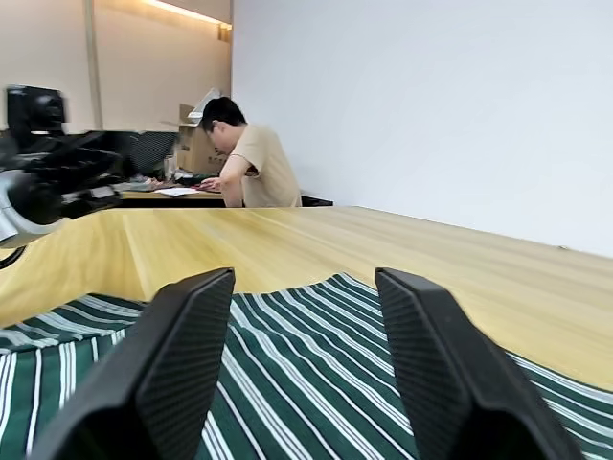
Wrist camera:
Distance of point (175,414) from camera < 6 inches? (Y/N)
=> Y.
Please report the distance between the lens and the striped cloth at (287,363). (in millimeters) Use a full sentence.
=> In camera coordinates, the striped cloth at (287,363) has a depth of 235 millimeters.
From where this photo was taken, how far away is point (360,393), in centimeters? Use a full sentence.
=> The z-distance from the camera to point (360,393) is 20.9 centimeters.
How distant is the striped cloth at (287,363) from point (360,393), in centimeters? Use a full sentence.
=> The straight-line distance between point (360,393) and the striped cloth at (287,363) is 6.1 centimeters.
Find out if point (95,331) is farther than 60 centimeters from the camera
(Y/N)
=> N.
